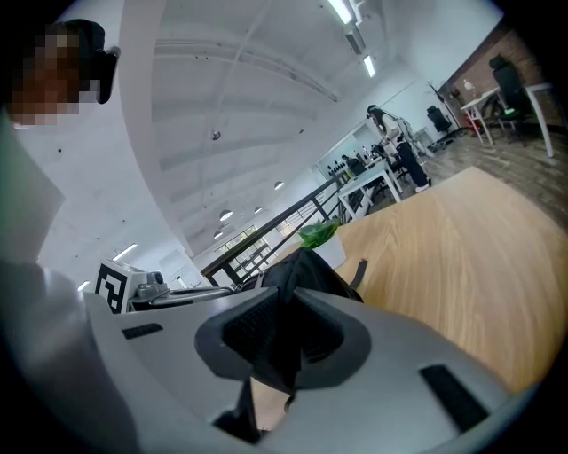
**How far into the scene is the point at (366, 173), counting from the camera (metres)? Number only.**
2.050

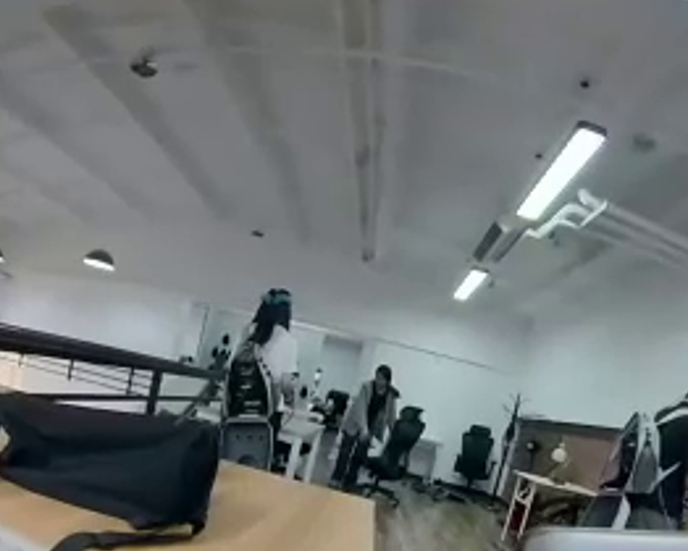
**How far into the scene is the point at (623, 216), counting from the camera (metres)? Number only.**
2.658

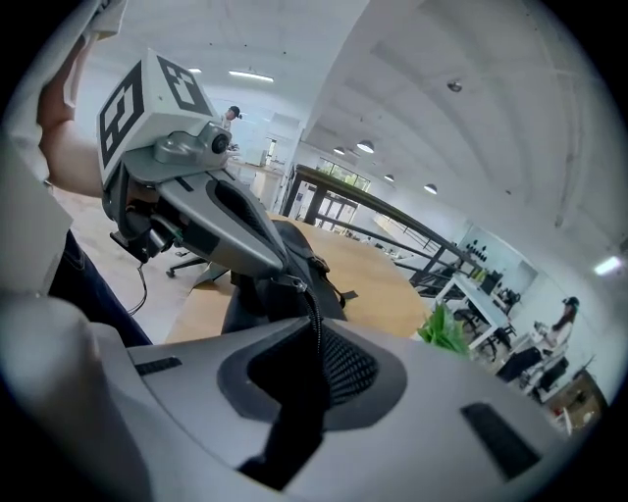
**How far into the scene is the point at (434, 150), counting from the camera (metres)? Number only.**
3.427

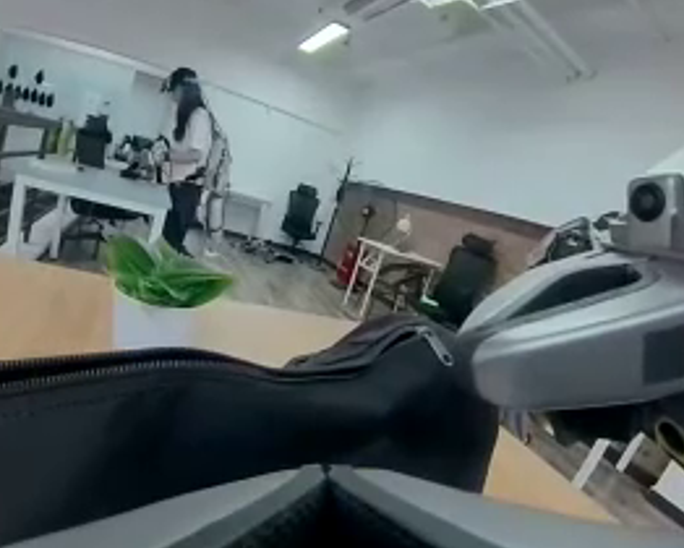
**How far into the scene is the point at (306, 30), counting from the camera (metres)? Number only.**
5.171

